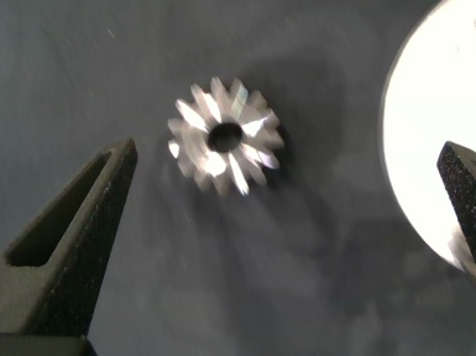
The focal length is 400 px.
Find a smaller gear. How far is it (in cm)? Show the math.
Location: (225, 142)
Edge pixels: (174, 136), (280, 136)
Apparent size = 280 - 174 = 106 px
Physical size ≈ 4.1 cm
Distance from the camera = focal length * physical size / apparent size = 400 * 4.1 / 106 = 15.5 cm
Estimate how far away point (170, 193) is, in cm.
18.6
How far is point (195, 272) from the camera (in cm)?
19.3
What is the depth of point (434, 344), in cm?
20.0
